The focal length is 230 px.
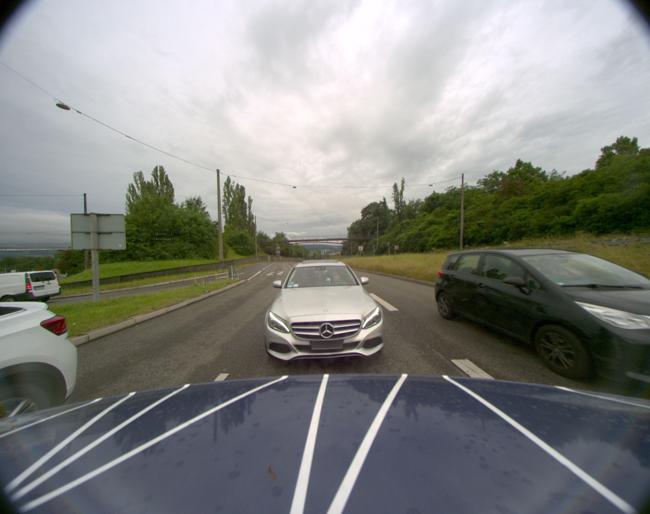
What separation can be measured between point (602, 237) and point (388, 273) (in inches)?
727

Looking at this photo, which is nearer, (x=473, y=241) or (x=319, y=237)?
(x=473, y=241)

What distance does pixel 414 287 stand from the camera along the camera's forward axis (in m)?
11.1

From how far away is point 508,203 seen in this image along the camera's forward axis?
1163 inches

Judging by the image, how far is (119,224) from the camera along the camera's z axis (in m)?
9.85

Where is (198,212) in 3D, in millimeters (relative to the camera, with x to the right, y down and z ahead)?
(-16775, -5880, 30887)

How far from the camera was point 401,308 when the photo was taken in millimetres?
7024

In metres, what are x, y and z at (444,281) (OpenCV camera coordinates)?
(2.79, 0.58, 5.39)

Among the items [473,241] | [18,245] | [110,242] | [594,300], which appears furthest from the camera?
[18,245]

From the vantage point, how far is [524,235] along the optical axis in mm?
25165

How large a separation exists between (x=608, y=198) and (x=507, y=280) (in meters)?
26.1

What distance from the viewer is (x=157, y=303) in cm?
841

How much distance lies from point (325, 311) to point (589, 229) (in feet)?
91.2

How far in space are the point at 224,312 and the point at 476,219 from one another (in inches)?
1591

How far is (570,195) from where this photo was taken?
23.1 meters

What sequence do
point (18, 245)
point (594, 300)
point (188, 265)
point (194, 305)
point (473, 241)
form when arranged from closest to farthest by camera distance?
point (594, 300) → point (194, 305) → point (188, 265) → point (473, 241) → point (18, 245)

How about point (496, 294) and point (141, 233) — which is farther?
point (141, 233)

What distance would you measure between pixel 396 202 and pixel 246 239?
4744 cm

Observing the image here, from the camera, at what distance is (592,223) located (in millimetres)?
19385

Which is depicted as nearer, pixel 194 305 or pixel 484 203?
pixel 194 305

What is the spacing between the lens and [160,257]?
27.4 metres

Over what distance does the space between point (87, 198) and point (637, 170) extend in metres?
58.6

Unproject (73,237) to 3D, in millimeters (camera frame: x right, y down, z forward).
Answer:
(-10385, -794, 9691)
